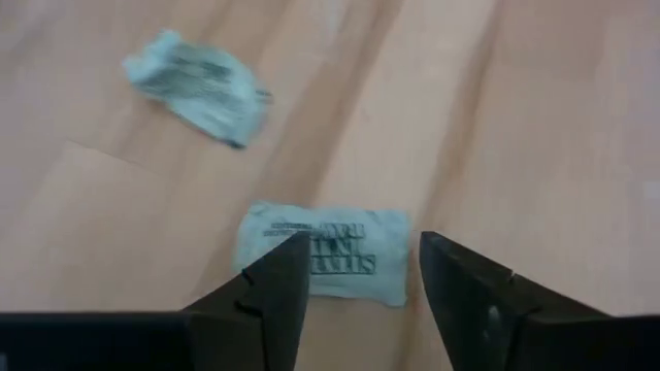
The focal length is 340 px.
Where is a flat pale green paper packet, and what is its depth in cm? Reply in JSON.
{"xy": [325, 253], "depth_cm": 11.2}
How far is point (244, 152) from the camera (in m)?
0.13
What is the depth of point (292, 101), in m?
0.14
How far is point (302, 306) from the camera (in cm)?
9.2
